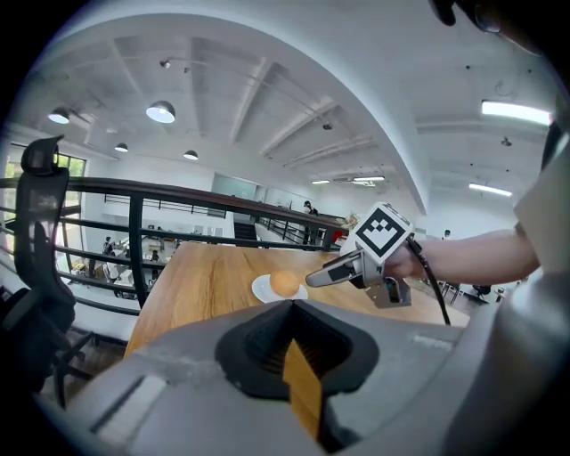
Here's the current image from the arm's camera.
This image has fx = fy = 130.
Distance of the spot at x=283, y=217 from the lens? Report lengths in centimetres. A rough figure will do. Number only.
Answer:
81
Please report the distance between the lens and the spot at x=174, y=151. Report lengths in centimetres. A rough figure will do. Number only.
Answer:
421
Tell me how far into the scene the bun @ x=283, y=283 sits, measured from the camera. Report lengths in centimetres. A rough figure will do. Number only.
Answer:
31
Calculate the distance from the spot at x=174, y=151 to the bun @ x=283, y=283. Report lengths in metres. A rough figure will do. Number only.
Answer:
7.02
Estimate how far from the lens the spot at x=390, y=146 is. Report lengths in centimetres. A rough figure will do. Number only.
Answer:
133
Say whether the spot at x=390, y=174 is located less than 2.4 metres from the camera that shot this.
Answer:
No.
